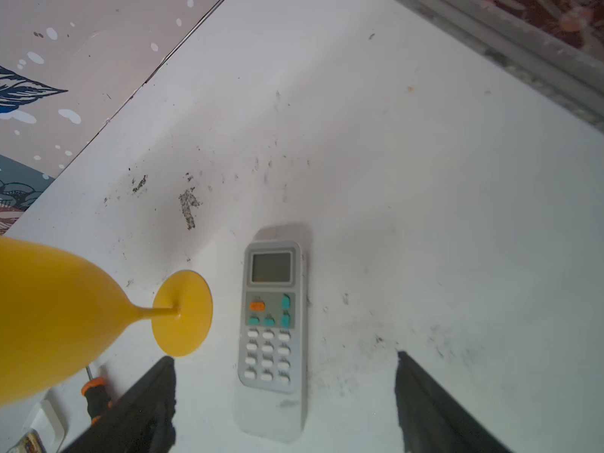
**Question:** What does the arm have to do, in the gripper's frame, to bring its fingertips to the white remote located at (271, 406)? Report lengths in cm.
**Answer:** Left 0.9 centimeters, down 10.5 centimeters, forward 4.6 centimeters.

**Question:** Is the screwdriver located at (95, 393) to the gripper's left or to its right?
**Answer:** Left.

**Question:** Going 5 centimeters along the direction the fingers point: short of the screwdriver located at (95, 393) still? (yes/no)
**Answer:** Yes.

